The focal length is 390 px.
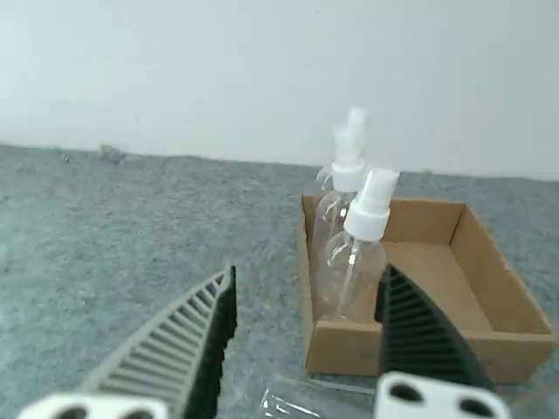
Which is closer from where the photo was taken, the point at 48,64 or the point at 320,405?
the point at 320,405

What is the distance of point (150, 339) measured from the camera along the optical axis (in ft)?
0.30

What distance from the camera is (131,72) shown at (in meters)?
0.55

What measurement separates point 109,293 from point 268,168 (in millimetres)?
294

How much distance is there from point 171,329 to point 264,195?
0.44 metres

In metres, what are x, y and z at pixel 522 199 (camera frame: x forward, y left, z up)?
(0.560, -0.347, 0.021)

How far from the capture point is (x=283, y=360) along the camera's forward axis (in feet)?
1.11

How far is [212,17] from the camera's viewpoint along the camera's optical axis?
491 millimetres

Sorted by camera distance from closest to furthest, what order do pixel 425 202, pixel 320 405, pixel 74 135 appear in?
1. pixel 320 405
2. pixel 425 202
3. pixel 74 135

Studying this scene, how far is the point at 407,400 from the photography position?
0.07 meters

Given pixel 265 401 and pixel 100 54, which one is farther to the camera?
pixel 100 54

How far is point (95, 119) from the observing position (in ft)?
1.93

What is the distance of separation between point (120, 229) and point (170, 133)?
0.661ft

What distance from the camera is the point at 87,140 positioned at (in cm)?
61.0

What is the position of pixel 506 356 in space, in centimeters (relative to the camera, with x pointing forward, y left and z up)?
(30.6, -17.7, -11.1)

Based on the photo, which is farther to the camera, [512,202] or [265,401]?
[512,202]

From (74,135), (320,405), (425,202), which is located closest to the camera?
(320,405)

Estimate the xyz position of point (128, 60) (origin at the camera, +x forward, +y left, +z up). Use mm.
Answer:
(536, 203, 209)

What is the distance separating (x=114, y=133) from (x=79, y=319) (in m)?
0.34

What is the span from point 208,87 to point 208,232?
8.48 inches

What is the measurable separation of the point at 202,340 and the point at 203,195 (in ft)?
1.45

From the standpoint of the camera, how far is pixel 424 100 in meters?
0.55

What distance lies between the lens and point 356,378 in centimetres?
32.4
